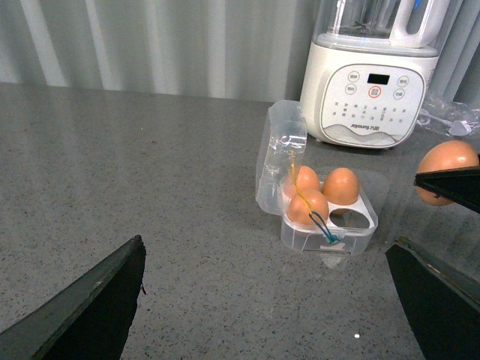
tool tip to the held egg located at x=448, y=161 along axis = 138 millimeters.
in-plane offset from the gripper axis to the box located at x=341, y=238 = 95 millimeters right; 129 millimeters down.
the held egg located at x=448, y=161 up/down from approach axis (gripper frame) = 34 millimeters down.
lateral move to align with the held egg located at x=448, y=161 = 160 millimeters right.
